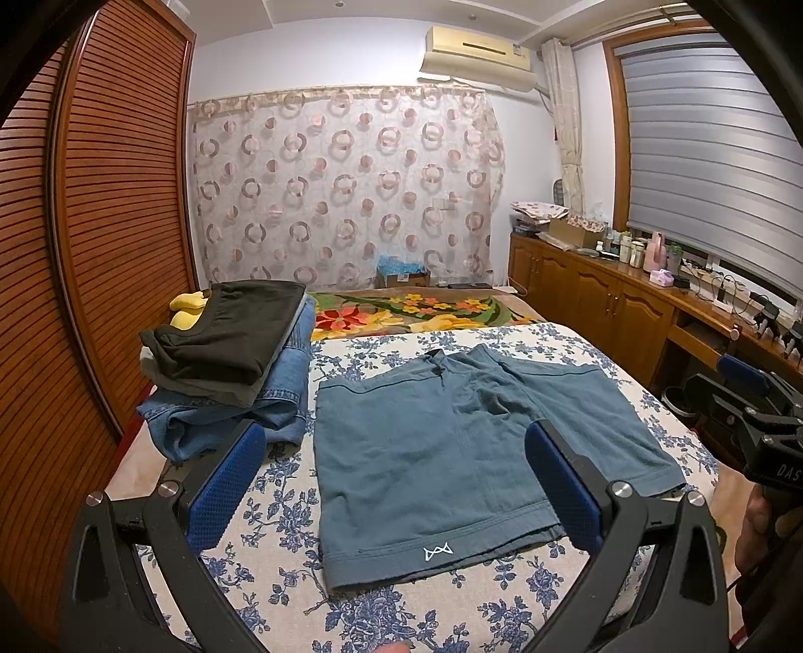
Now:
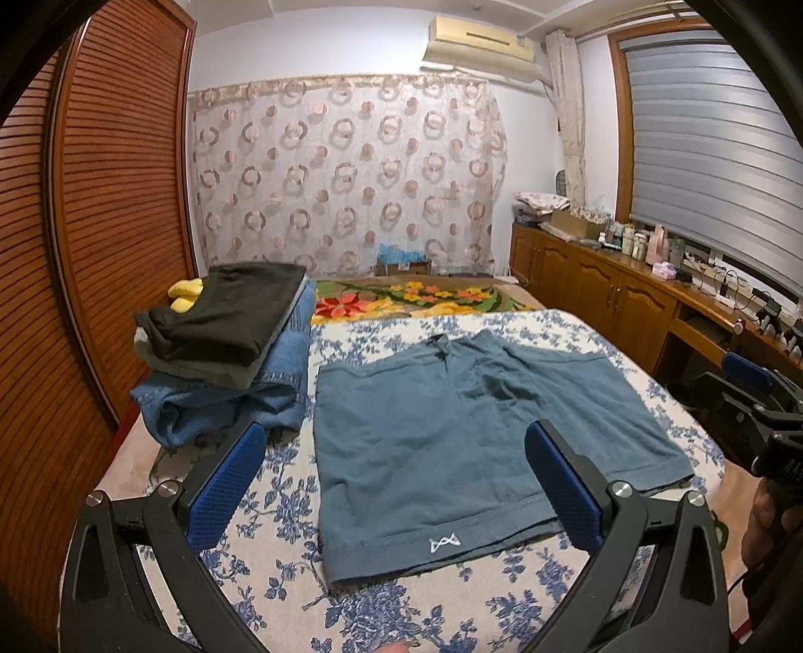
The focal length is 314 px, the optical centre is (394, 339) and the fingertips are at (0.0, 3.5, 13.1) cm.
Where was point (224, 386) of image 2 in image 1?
[229, 404]
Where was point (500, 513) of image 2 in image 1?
[493, 523]
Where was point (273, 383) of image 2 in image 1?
[275, 400]
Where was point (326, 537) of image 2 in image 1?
[327, 546]
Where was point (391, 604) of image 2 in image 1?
[387, 608]
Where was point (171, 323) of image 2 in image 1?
[176, 343]
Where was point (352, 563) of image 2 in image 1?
[350, 570]
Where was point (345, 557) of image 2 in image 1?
[344, 565]
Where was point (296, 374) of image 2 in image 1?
[297, 391]
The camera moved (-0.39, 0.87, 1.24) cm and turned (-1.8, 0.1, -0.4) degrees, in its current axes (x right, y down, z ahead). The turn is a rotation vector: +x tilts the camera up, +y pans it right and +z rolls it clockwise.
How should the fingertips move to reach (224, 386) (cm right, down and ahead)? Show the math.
Match in image 1: (229, 404)
Lens distortion: too large to triangulate
Depth ~ 24.2 cm
Right of the camera ~ -14.8 cm
Down from the camera ~ 4.1 cm
Offset = (right, down, depth) - fingertips = (-14.8, 4.1, 24.2) - (0.0, 3.5, 13.1) = (-14.8, 0.6, 11.1) cm
Between the fingers? no
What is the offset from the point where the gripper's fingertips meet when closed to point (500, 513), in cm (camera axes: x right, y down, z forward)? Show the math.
Match in image 1: (493, 523)
Lens distortion: noticeable, but triangulation still works here
With the camera's turn undone = (493, 523) rotated by (1.8, -0.1, 0.4) degrees = (489, 511)
Shift in x = 489 - 500 = -11 px
Pixels from centre = 489 - 394 = 95 px
Depth = (focal length * move right - pixels from centre * move ahead) / shift = (314 * (-0.39) - 95 * 1.24) / (-11) = (-122.46 - 117.8) / (-11) = -240.26 / (-11) = 21.8 cm
Right of the camera ~ 8.7 cm
Down from the camera ~ 14.2 cm
Offset = (right, down, depth) - fingertips = (8.7, 14.2, 21.8) - (0.0, 3.5, 13.1) = (8.7, 10.7, 8.7) cm
Between the fingers? no
